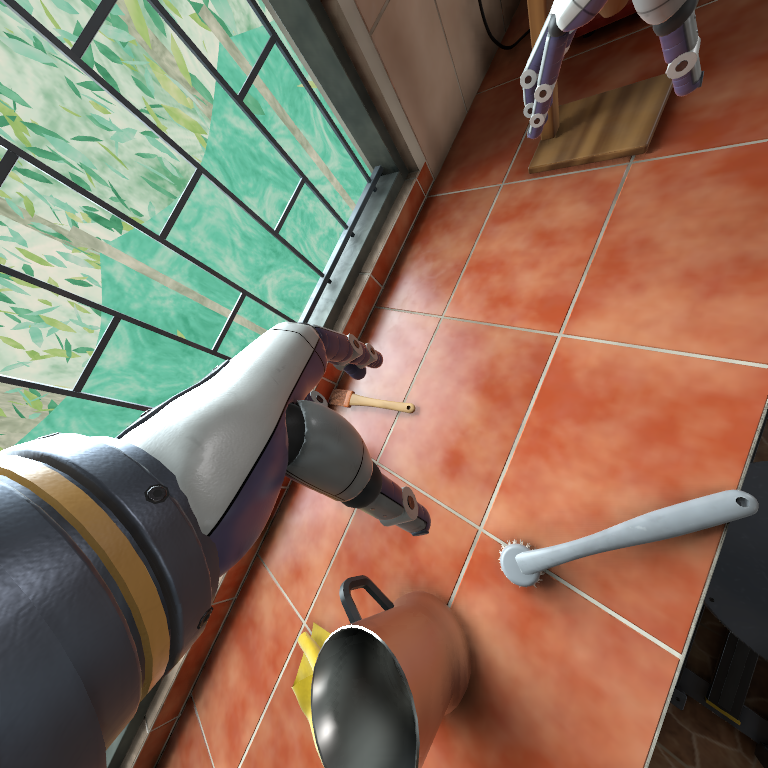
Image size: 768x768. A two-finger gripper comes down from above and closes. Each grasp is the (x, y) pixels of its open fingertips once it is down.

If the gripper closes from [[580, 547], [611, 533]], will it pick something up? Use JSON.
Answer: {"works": false, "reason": "too_narrow"}

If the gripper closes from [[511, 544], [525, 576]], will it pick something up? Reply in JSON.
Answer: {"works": false, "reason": "too_narrow"}

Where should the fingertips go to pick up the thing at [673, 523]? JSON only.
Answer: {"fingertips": [[600, 515], [625, 557]]}

